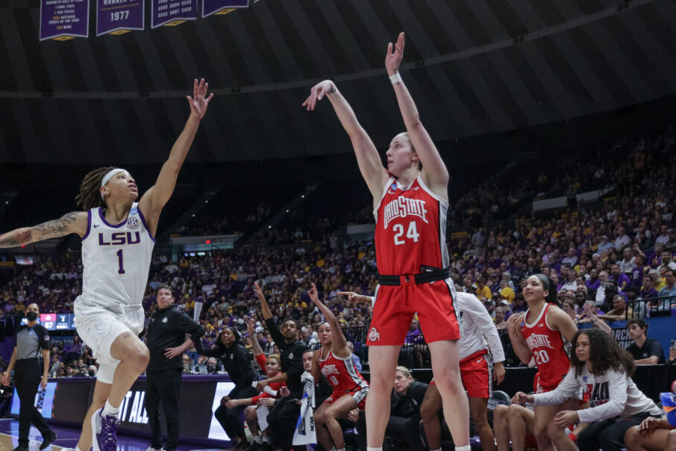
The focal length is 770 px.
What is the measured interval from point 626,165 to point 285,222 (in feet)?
47.3

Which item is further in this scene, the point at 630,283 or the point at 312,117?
the point at 312,117

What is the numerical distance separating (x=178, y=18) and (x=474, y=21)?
959 centimetres

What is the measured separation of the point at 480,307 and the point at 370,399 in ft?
8.69

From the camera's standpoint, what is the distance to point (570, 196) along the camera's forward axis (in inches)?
894

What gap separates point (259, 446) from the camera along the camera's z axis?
31.4 feet

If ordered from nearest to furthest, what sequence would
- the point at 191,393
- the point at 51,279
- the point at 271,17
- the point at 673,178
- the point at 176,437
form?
the point at 176,437
the point at 191,393
the point at 673,178
the point at 271,17
the point at 51,279

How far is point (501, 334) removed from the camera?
11134 millimetres

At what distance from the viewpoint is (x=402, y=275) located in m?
4.45

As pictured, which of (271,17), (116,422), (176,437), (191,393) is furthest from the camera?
(271,17)

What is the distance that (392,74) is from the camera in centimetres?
463

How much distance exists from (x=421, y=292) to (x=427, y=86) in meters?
21.5

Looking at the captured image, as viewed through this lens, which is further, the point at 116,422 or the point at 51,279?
the point at 51,279

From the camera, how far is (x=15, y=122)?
2857 cm

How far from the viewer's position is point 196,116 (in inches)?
206

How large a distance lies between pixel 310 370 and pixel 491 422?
2.27 meters

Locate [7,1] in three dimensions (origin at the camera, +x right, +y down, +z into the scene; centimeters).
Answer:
(-1038, -701, 2373)

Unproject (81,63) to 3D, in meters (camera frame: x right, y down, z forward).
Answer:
(-8.90, -5.64, 26.36)

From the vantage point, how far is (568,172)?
2446cm

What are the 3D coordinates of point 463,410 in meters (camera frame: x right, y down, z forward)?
(0.71, 1.05, 4.39)

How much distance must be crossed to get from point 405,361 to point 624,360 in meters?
5.43

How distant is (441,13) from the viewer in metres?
22.7

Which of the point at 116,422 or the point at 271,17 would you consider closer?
the point at 116,422
